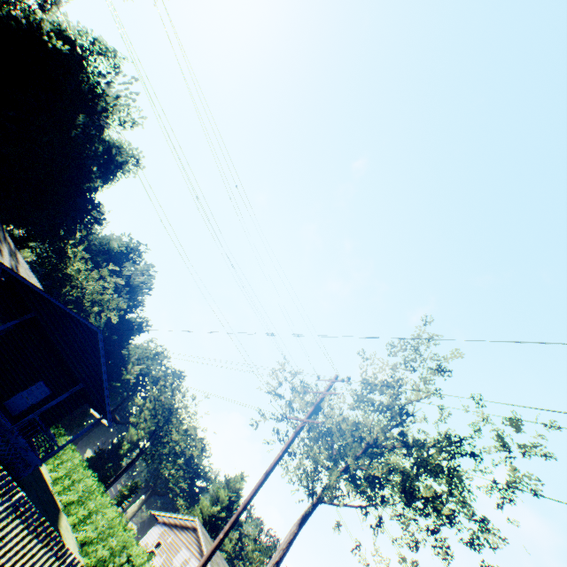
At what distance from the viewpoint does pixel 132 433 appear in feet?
249

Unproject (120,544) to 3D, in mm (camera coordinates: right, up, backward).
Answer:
(-9396, -14998, -16297)

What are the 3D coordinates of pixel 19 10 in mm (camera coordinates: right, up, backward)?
(-35651, 36845, -38219)

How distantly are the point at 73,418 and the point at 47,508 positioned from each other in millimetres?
72245

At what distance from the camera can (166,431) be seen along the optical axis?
5634 cm

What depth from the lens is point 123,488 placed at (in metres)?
57.1

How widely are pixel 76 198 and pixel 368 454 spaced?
5718 cm

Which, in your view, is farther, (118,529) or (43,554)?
(118,529)

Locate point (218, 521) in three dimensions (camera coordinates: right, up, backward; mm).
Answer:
(-14083, -51445, -61312)

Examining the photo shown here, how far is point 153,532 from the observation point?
29641 mm

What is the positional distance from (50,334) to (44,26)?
46.8 metres

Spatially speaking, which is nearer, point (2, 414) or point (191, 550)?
point (2, 414)

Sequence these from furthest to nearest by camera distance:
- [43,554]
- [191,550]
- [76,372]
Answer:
[191,550], [76,372], [43,554]

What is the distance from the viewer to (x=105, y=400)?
57.8 ft

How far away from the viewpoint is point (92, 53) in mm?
44500

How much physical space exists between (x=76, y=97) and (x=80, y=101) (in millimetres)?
1005

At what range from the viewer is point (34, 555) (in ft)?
24.7

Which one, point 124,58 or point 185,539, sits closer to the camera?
point 185,539

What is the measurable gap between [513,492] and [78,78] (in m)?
67.3

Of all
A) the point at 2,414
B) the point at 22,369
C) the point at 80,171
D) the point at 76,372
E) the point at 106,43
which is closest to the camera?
the point at 2,414

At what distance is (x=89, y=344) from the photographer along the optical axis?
17734mm

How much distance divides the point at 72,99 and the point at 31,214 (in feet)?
71.3

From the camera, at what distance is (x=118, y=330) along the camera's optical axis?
64.6 m
